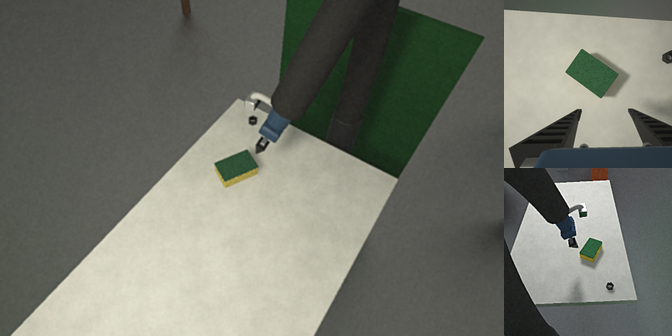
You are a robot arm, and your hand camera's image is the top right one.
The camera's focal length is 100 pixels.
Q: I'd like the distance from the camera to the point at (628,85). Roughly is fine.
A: The point at (628,85) sits about 225 millimeters away.
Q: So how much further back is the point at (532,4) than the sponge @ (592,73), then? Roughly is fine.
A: The point at (532,4) is 1032 millimeters farther back.
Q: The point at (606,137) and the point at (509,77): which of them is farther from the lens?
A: The point at (509,77), it's more distant.
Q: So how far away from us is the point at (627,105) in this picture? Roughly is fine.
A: It's 225 millimeters away.
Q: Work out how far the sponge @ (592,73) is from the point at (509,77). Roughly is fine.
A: They're about 240 millimeters apart.
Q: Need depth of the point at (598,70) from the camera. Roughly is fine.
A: Around 203 millimeters.
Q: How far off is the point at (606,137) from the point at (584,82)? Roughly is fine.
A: 149 millimeters or so.
